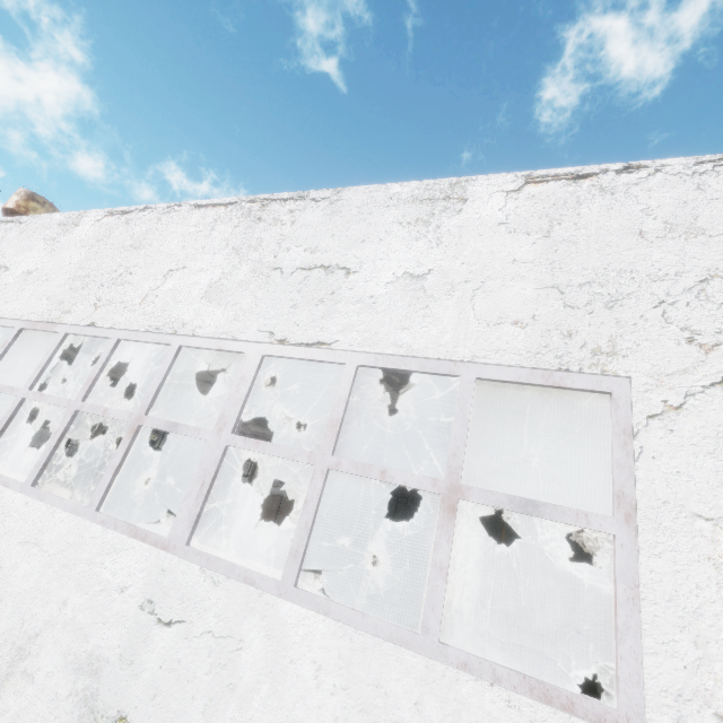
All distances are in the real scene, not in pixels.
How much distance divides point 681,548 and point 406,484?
2.03 metres

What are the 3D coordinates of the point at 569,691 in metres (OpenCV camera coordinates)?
(1.42, 2.25, 2.46)

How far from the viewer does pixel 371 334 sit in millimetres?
4191

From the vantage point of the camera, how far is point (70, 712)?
10.7 ft

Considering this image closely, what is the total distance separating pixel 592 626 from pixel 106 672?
492 inches

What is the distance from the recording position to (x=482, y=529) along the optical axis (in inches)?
740

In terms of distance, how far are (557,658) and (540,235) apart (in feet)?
64.3

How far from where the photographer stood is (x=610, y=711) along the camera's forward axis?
234 centimetres

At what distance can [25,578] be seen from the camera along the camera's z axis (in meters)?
4.05

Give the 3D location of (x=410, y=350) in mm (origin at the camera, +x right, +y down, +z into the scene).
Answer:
(536, -117, 3945)

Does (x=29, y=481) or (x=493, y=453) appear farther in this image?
(x=493, y=453)

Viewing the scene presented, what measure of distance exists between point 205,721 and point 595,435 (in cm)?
993

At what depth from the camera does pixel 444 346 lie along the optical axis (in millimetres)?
3852

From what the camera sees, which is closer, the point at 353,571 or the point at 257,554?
the point at 353,571

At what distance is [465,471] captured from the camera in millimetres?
18188

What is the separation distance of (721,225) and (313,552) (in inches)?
393

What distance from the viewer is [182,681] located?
3.11 m

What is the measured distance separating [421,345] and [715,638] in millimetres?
3013

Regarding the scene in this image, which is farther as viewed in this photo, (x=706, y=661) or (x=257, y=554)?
(x=257, y=554)

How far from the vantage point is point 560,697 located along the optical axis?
2.43 metres

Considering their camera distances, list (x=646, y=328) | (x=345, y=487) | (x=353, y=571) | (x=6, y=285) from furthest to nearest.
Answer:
(x=345, y=487) > (x=353, y=571) > (x=6, y=285) > (x=646, y=328)

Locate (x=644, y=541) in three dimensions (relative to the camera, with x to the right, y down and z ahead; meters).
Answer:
(2.07, 1.32, 2.65)

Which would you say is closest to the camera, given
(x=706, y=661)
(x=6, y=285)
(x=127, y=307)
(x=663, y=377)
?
(x=706, y=661)
